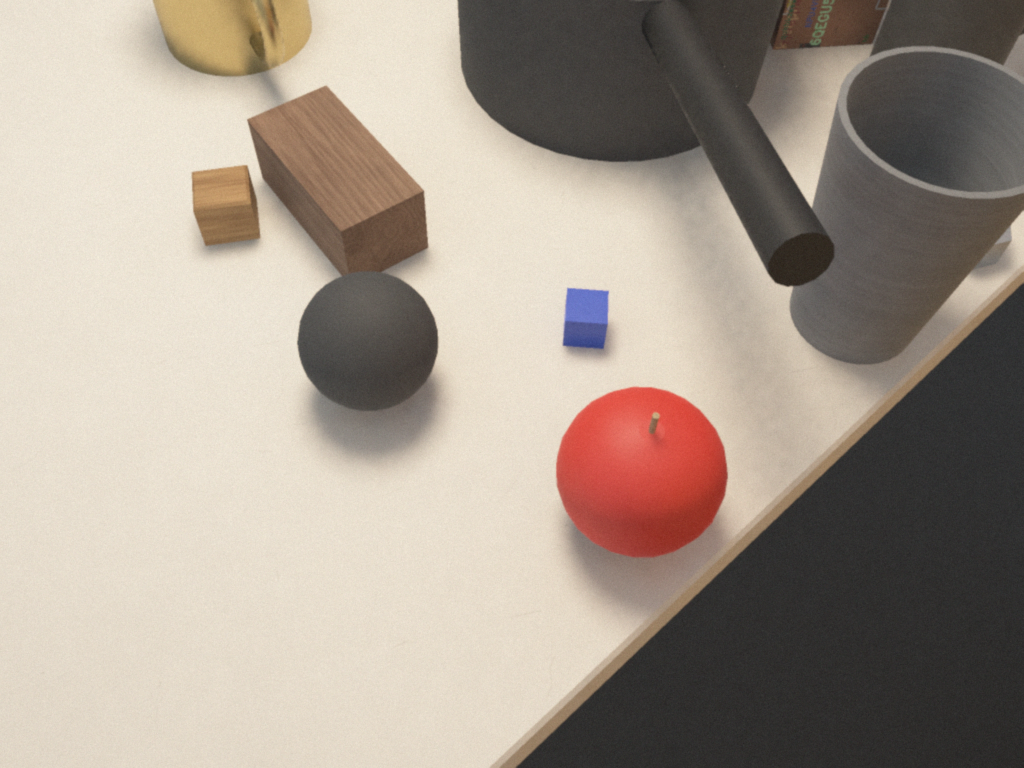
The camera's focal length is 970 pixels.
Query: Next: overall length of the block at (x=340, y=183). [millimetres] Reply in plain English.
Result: It's about 95 millimeters long.
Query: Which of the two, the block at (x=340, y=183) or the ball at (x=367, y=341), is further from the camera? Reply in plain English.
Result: Looks like the block.
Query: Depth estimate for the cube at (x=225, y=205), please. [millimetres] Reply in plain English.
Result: Close to 439 millimeters.
